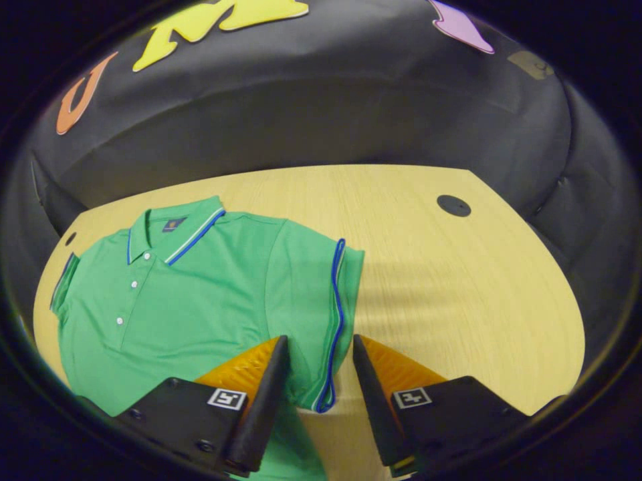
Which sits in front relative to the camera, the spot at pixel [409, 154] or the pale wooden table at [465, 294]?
the pale wooden table at [465, 294]
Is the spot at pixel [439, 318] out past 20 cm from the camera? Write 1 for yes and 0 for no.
0
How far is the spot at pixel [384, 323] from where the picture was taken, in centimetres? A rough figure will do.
15 cm
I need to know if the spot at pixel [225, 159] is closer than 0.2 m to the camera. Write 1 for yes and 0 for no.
0
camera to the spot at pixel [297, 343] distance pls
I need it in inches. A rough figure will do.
6 in
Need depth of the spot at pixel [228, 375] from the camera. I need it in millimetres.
80 mm
